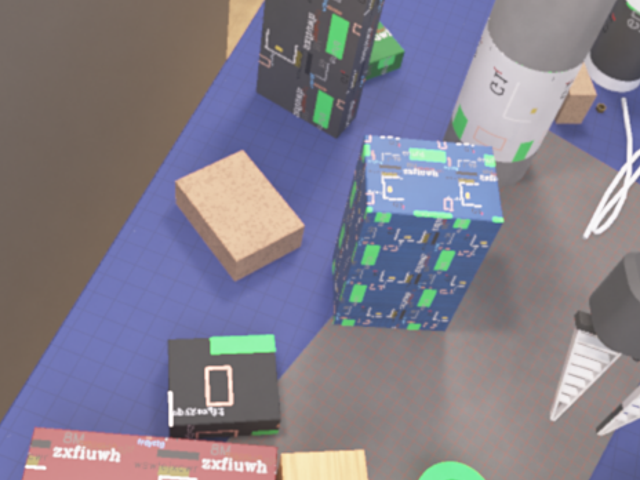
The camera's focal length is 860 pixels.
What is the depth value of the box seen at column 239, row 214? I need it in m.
approx. 0.727 meters
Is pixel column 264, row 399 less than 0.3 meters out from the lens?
no
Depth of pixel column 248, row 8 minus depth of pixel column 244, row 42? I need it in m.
approx. 1.130 meters
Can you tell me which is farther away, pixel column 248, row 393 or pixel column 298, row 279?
pixel column 298, row 279
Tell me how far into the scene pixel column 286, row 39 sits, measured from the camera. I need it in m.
approx. 0.776 meters
